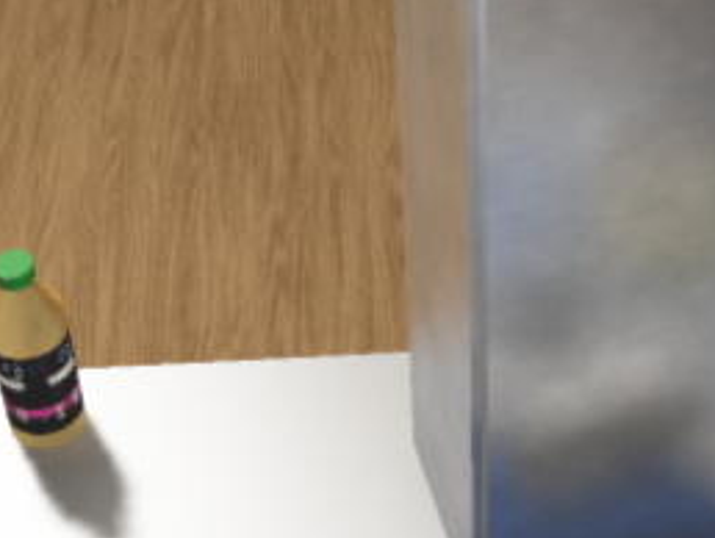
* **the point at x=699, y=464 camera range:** 1.25m.
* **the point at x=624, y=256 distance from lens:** 1.11m.
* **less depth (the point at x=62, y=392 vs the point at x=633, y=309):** The point at x=633, y=309.
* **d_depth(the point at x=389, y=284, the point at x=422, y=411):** 1.50m.
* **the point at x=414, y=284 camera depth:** 1.30m.
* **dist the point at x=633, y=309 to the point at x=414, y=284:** 0.21m.
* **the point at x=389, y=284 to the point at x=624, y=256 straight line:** 1.77m.
